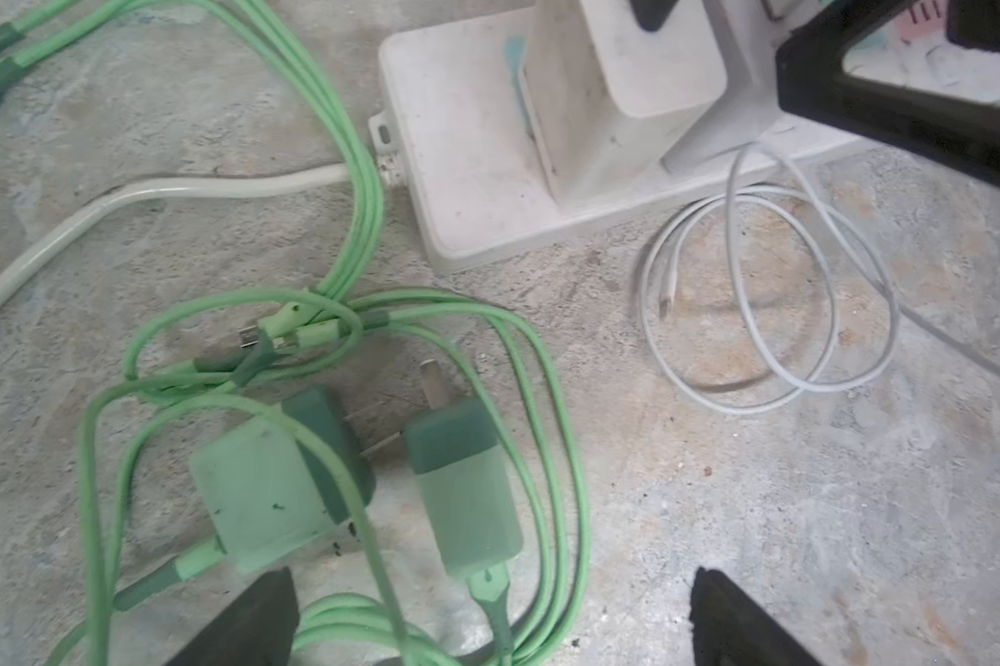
To make the slimmer green charger at pixel (471,507)'s bounding box enclose the blocky green charger at pixel (263,493) as well, do you extend it on the right or left side? left
If you nudge a selection box from the blocky green charger at pixel (263,493) to the slimmer green charger at pixel (471,507) on this image using arrow keys, do you press left or right? right
